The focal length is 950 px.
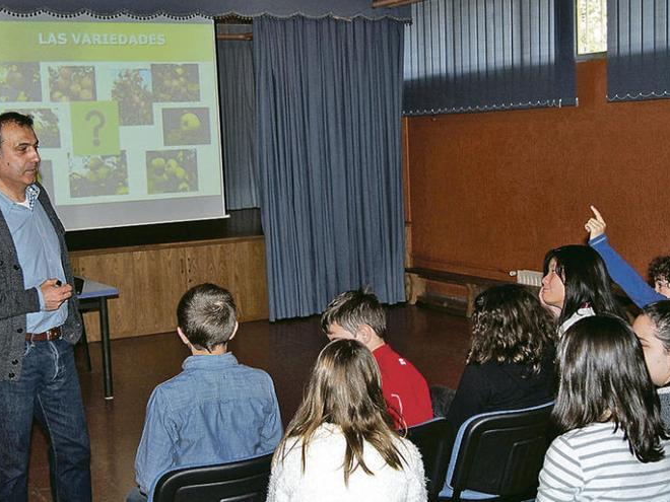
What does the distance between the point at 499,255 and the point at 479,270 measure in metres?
0.30

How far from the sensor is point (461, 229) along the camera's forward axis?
8128 mm

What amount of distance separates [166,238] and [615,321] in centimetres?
719

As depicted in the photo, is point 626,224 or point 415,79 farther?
point 415,79

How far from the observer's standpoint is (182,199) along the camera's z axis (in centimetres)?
774

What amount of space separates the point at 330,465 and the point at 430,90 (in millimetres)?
6403

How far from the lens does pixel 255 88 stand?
25.8ft

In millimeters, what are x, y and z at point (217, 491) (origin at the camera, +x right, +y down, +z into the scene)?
(-291, 597, 2365)

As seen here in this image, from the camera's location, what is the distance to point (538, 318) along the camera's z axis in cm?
314

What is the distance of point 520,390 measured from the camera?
121 inches

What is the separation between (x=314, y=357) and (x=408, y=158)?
263cm

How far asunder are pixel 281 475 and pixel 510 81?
5.61m

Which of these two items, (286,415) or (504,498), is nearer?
(504,498)

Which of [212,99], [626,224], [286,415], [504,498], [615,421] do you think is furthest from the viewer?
[212,99]

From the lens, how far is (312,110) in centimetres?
804

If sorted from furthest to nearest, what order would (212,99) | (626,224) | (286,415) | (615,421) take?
(212,99) → (626,224) → (286,415) → (615,421)

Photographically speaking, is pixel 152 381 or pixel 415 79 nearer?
pixel 152 381

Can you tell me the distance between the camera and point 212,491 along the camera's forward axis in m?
2.36

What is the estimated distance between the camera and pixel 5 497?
10.2 ft

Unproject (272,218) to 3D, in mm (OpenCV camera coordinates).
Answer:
(-523, -272, 7984)

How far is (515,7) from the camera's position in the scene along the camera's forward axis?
7.17 metres

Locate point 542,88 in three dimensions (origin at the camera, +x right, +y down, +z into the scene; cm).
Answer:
(153, -120, 704)

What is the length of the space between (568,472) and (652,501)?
0.22 m
